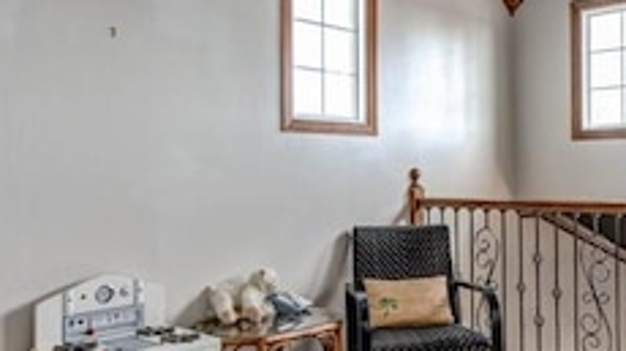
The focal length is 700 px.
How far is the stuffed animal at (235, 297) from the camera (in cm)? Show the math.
Opposite edges: (203, 293), (274, 293)
True size ≈ 34.6 cm
Size in pixels = 274 − 203 = 71 px
Distance = focal length × true size ÷ size in pixels = 700 × 34.6 ÷ 71 = 341.1 cm
